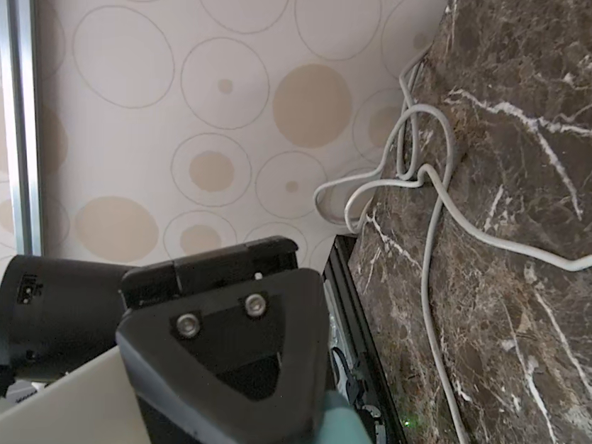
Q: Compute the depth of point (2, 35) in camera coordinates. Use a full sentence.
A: The estimated depth of point (2, 35) from the camera is 537 mm.
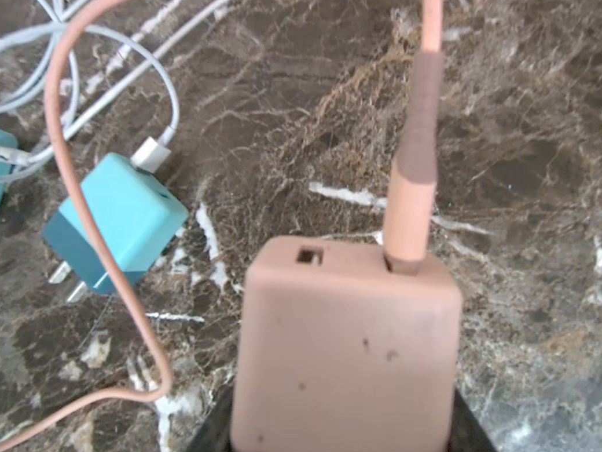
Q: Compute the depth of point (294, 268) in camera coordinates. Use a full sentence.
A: The estimated depth of point (294, 268) from the camera is 72 mm.
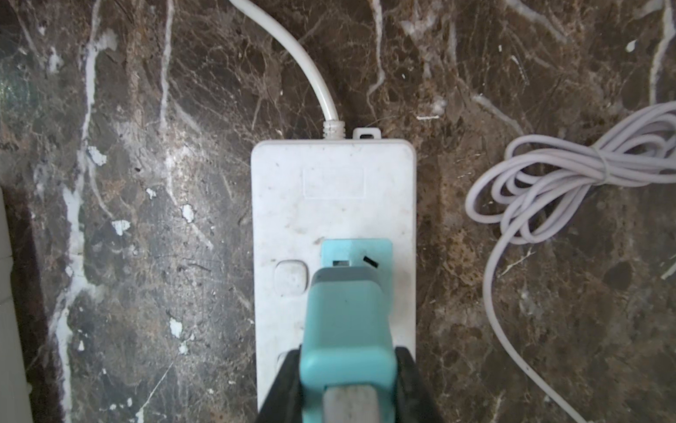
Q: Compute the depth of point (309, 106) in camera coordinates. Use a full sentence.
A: The estimated depth of point (309, 106) from the camera is 162 mm.
